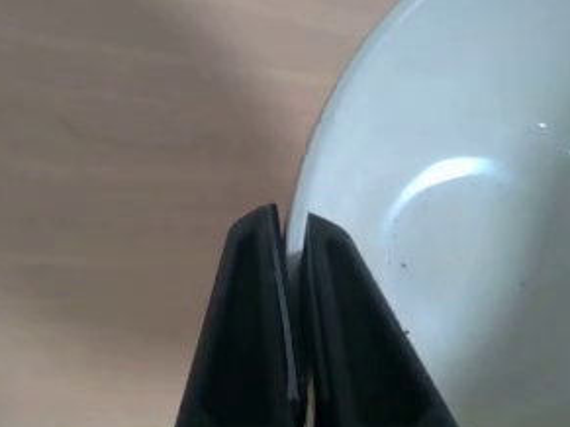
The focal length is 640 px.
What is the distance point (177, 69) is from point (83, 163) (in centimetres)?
5.7

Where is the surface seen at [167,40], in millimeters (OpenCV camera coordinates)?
(-50, -72, 271)

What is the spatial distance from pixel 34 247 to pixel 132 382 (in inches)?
2.48

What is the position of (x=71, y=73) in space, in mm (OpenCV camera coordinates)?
(-87, -57, 259)

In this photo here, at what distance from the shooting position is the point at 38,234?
0.233 m

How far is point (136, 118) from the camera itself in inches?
10.40

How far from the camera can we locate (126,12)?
0.266 m

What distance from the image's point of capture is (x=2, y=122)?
0.241 metres

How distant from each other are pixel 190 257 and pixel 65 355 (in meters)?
0.063

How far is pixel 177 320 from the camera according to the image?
25.2 cm

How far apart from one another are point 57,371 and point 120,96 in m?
0.113

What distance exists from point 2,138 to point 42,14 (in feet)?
0.178

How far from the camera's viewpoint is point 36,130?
246mm

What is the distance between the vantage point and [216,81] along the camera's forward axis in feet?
0.907

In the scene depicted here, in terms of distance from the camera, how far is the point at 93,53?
262mm

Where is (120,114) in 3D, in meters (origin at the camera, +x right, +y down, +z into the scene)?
(-0.068, -0.040, 0.262)

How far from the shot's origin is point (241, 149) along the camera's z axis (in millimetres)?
275

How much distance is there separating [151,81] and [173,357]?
0.376 feet
